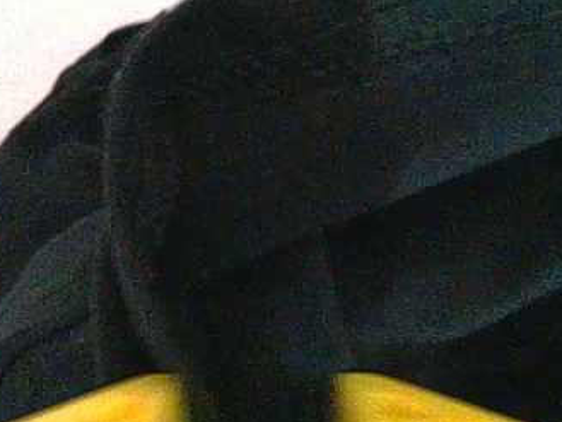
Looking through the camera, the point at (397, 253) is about 0.102 metres away.
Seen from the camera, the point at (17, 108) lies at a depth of 0.378 metres.
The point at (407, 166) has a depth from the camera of 0.090 metres.
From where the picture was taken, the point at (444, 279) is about 0.102 metres away.
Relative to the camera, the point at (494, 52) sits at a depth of 0.085 metres.
